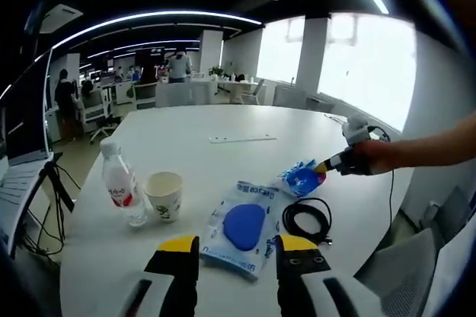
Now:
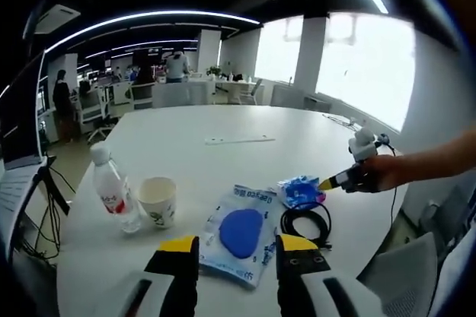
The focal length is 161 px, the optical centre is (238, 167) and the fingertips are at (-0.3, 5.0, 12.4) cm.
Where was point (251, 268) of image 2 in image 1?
[254, 260]
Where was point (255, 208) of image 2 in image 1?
[258, 203]
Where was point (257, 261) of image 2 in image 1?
[260, 253]
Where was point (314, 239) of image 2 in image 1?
[315, 233]
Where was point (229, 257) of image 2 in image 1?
[233, 249]
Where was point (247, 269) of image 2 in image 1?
[249, 261]
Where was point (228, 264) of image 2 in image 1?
[232, 256]
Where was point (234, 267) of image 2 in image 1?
[238, 259]
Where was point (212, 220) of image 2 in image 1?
[216, 214]
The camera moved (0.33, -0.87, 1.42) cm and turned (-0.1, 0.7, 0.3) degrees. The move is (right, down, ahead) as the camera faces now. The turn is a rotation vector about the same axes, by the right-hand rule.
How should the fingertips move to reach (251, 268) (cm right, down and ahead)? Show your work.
Same point in image 1: (254, 260)
Lens distortion: too large to triangulate
Depth ≈ 21.8 cm
Right of the camera ≈ 2.1 cm
Down from the camera ≈ 16.1 cm
From the fingertips = (right, down, depth) − fingertips = (2.1, 16.1, 21.8) − (-0.3, 5.0, 12.4) = (2.4, 11.1, 9.4) cm
Between the fingers? no
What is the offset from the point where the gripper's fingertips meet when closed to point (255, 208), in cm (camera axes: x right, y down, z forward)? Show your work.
Same point in image 1: (258, 203)
Lens distortion: small
Corrected for the turn = (258, 203) rotated by (0.1, -0.7, -0.3) degrees = (256, 203)
Disparity in y = 203 − 208 = -5 px, too small to triangulate
Depth ≈ 32.8 cm
Right of the camera ≈ 3.6 cm
Down from the camera ≈ 8.7 cm
From the fingertips = (right, down, depth) − fingertips = (3.6, 8.7, 32.8) − (-0.3, 5.0, 12.4) = (3.9, 3.7, 20.4) cm
Between the fingers? no
